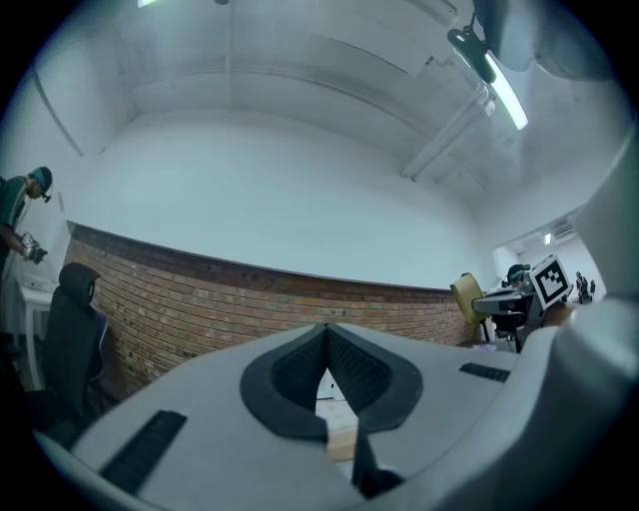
What's the range from the camera to the brick wall seen at 199,298?
1) 1268 millimeters
2) 516 millimeters
3) 809 millimeters
4) 329 millimeters
3) 809 millimeters
What's the range from the camera to the spot at 242,230?
1) 108 millimeters
2) 887 millimeters
3) 440 millimeters
4) 218 millimeters
2) 887 millimeters
What's the range from the camera to the spot at 448,220?
1) 803 millimeters
2) 1174 millimeters
3) 1717 millimeters
3) 1717 millimeters
What's the range from the camera to the spot at 207,146?
1) 495 millimeters
2) 250 millimeters
3) 982 millimeters
3) 982 millimeters
What's the range from the camera to the spot at 299,132?
1) 622 millimeters
2) 1336 millimeters
2) 1336 millimeters
What's the range from the camera to the spot at 286,269?
1) 134 millimeters
2) 253 millimeters
3) 902 millimeters
4) 477 millimeters
3) 902 millimeters
The spot at 291,224 nearer to the lens than the spot at 436,305?
1) Yes
2) No
1) Yes
Judging from the image, how far is the spot at 448,220 from the brick wall seen at 199,298?
1) 5629 millimeters
2) 2838 millimeters
3) 11166 millimeters
2) 2838 millimeters
